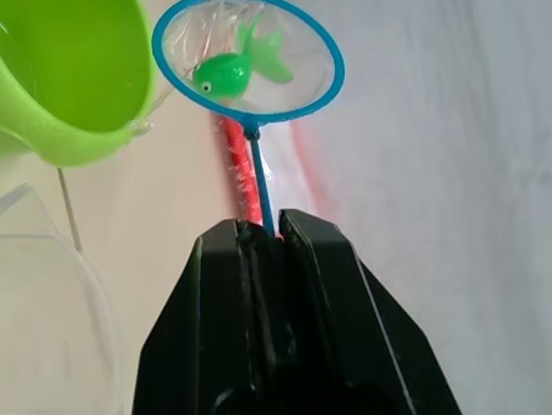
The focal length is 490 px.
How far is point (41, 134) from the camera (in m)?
0.187
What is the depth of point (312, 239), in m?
0.073
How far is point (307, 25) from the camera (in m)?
0.197
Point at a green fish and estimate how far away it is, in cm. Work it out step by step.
Position in the image: (221, 78)
Endpoints: (194, 72), (280, 47)
Size in the image = √((280 - 194)² + (72 - 47)²) = 90 px
Physical size ≈ 3.5 cm
Depth = focal length · physical size / size in the image = 490 · 3.5 / 90 = 19.1 cm
